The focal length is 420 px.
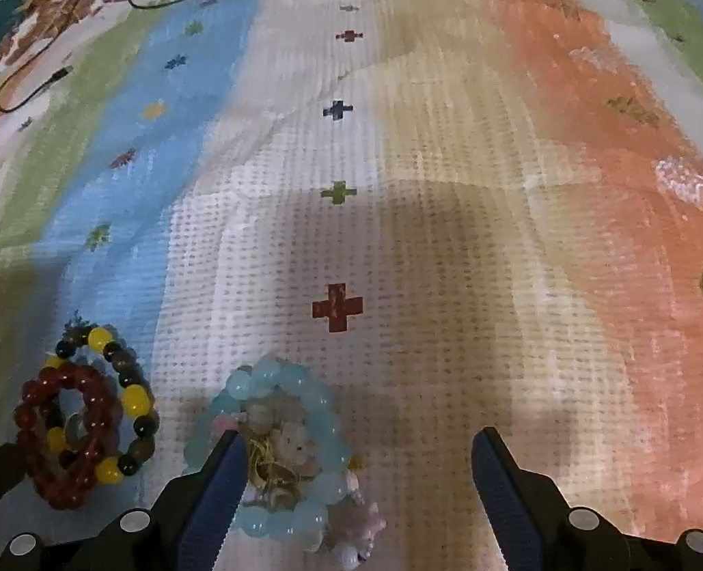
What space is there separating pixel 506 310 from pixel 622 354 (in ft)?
0.171

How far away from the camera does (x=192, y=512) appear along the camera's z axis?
74 mm

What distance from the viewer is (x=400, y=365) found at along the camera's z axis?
14.9 centimetres

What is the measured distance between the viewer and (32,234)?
22.3 cm

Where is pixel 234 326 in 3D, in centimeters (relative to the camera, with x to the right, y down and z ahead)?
(-4.8, 1.6, 16.7)

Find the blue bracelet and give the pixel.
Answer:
(279, 444)

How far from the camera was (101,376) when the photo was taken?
166 millimetres

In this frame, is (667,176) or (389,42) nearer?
(667,176)

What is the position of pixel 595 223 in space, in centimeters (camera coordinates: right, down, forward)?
(11.0, -3.1, 16.7)

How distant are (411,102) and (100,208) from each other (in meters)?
0.188

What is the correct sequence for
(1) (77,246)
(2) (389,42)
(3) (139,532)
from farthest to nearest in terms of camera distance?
1. (2) (389,42)
2. (1) (77,246)
3. (3) (139,532)

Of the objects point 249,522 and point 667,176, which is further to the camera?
point 667,176

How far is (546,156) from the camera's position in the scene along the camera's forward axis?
18.8 cm

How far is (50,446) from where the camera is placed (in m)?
0.154

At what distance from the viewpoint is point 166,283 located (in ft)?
0.600

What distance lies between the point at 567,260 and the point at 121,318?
20.3 centimetres

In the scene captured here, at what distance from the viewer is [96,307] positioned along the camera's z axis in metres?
0.185

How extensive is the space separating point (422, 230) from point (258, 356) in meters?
0.084
